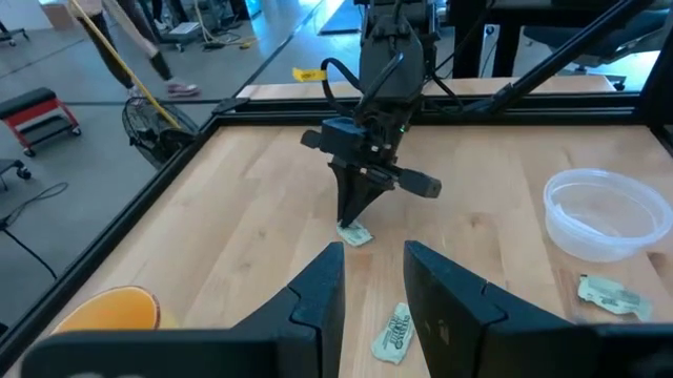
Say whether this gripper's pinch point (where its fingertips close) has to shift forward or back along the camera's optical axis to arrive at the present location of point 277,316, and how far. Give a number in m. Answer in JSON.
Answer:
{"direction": "back", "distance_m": 0.048}

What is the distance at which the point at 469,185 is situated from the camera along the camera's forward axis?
1.503 feet

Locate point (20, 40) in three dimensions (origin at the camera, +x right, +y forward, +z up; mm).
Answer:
(-4549, 4824, 2175)

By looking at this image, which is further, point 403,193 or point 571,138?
point 571,138

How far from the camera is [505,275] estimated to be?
351 mm

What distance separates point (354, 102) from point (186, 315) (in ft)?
1.484

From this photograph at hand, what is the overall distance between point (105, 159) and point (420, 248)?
116.04 inches

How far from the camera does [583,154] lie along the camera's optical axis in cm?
47.4

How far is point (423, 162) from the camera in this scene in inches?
20.03

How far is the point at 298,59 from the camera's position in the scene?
136.47 inches

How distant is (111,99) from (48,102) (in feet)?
2.031

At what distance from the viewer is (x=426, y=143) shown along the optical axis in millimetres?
544

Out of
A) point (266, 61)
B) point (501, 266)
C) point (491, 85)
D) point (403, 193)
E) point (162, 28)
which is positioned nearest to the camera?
point (501, 266)

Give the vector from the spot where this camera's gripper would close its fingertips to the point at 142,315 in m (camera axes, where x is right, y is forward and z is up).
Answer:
(-0.169, 0.162, -0.080)

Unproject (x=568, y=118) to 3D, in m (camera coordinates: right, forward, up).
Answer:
(0.356, 0.524, 0.116)

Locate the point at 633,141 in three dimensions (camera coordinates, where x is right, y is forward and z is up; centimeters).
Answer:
(42.0, 48.0, 7.3)

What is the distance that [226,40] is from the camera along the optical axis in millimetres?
4163

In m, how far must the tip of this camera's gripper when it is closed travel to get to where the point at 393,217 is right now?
0.330

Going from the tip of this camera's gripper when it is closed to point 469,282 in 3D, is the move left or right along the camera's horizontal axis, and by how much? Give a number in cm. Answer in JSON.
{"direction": "right", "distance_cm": 1.9}

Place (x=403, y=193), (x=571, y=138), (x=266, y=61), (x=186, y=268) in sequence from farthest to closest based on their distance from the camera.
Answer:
(x=266, y=61), (x=571, y=138), (x=403, y=193), (x=186, y=268)

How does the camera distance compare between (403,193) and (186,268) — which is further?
(403,193)

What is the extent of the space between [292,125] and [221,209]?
22.9 cm

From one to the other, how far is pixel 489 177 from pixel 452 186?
0.053 m

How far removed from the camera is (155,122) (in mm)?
1592

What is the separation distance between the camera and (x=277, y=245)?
42.4 cm

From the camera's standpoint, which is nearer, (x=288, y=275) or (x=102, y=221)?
(x=288, y=275)

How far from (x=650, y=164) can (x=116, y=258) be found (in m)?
0.713
